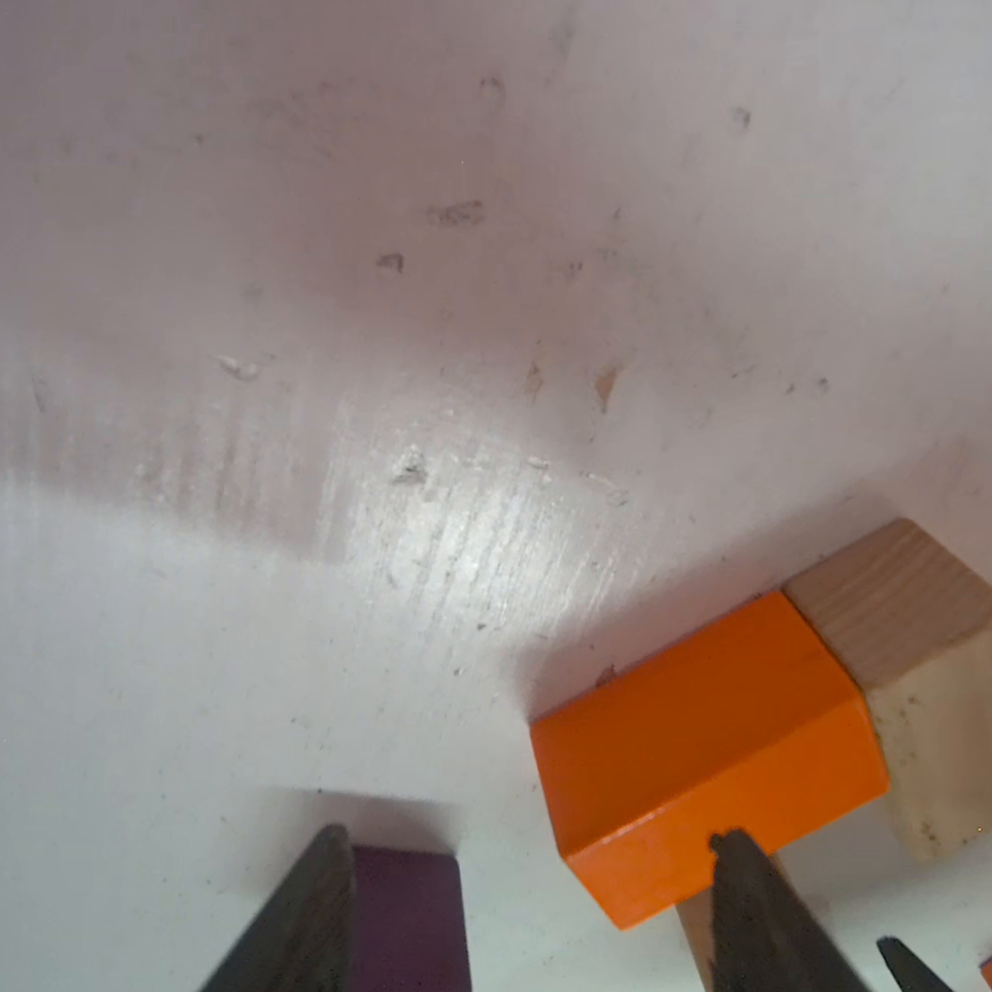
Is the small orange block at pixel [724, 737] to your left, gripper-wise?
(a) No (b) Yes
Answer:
a
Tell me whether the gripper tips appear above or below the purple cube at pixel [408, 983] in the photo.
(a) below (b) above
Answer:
b
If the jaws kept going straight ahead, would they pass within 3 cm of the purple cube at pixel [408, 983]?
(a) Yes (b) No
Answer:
b
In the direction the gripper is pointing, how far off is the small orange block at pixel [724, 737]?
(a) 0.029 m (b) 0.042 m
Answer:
a
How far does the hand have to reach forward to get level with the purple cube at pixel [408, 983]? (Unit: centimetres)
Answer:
1.6 cm
